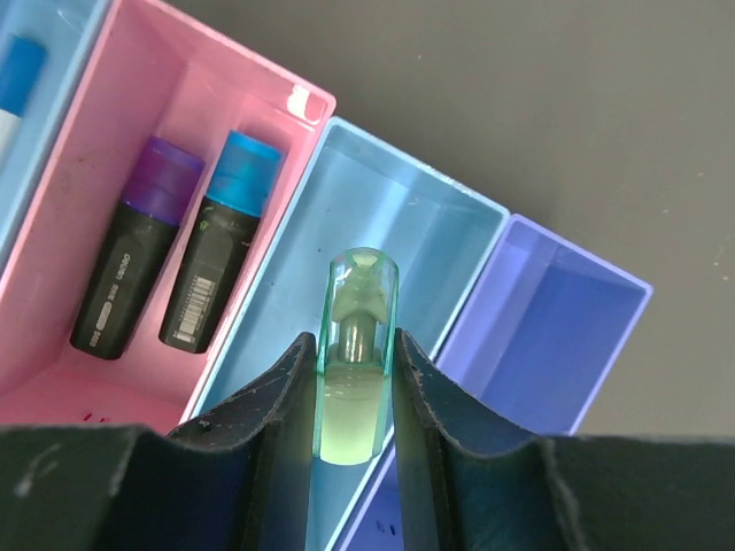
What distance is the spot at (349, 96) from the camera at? 219 millimeters
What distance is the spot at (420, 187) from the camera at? 204 millimeters
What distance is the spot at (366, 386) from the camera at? 133 millimeters
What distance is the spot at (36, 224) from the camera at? 147 millimeters
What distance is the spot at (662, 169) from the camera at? 253 millimeters
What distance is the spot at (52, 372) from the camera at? 208 millimeters
